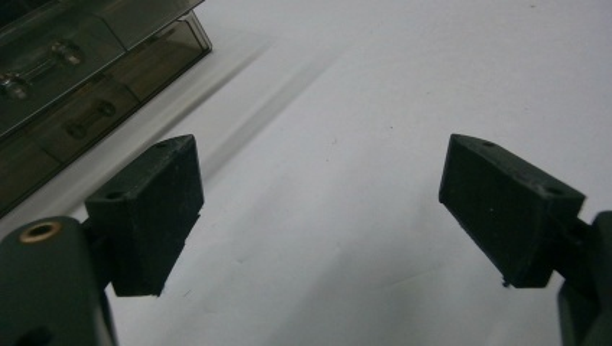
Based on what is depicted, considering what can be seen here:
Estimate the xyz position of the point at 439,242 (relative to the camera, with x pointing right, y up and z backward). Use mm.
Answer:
(52, -27, -120)

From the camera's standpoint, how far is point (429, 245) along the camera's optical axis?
0.396 feet

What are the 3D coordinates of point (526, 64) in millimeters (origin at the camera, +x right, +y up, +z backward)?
(118, 58, -165)

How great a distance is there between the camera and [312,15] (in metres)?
0.269

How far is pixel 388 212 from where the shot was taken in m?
0.134

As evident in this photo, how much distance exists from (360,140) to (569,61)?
113 millimetres

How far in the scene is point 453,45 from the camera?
0.191 meters

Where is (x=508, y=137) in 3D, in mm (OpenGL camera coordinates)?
(92, 16, -140)

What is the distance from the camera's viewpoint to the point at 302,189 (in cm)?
15.4

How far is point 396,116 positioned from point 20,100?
0.173 meters

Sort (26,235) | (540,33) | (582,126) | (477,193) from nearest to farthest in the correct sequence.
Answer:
(26,235) < (477,193) < (582,126) < (540,33)

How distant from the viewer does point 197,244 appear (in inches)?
5.96

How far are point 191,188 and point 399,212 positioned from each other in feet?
0.277

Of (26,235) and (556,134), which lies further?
(556,134)

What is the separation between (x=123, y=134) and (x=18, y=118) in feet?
0.326

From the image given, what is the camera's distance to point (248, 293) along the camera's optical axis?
0.129m

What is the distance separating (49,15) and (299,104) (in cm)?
12.6

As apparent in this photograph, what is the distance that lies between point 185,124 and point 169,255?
155mm

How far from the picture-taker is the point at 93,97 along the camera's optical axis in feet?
0.723

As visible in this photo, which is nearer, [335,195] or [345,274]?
[345,274]

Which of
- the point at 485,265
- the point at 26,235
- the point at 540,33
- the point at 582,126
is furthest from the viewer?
the point at 540,33

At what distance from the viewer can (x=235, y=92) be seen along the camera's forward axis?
226 millimetres
